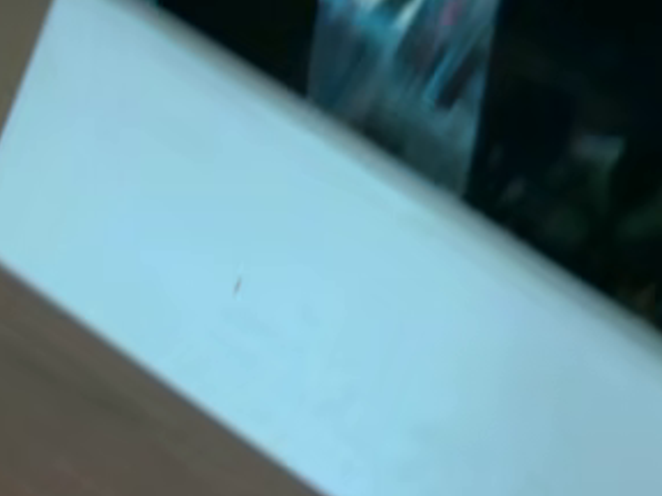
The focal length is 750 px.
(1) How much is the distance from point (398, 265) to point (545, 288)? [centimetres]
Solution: 15.6
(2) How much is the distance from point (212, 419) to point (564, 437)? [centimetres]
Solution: 41.9
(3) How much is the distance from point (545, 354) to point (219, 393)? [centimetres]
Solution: 39.4
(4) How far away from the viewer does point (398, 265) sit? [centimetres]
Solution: 82.8
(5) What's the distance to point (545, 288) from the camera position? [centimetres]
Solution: 79.3
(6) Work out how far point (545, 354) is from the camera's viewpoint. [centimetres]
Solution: 80.5
